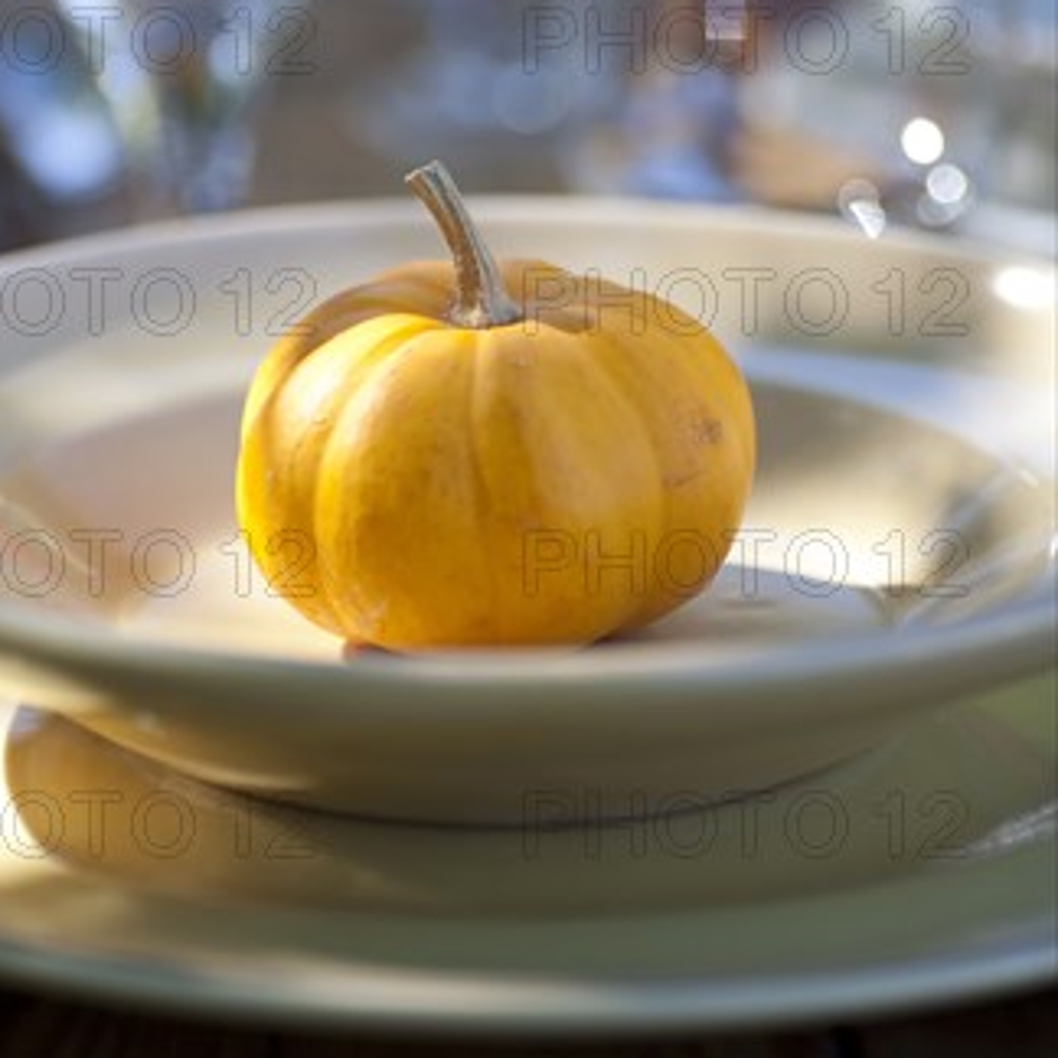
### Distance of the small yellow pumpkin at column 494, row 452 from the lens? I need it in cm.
The small yellow pumpkin at column 494, row 452 sits about 69.6 cm away.

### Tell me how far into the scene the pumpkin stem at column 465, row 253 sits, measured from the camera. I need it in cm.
It's 72.9 cm away.

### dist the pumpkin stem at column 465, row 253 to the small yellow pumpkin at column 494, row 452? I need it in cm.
~4.6 cm

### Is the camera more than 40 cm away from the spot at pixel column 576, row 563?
Yes

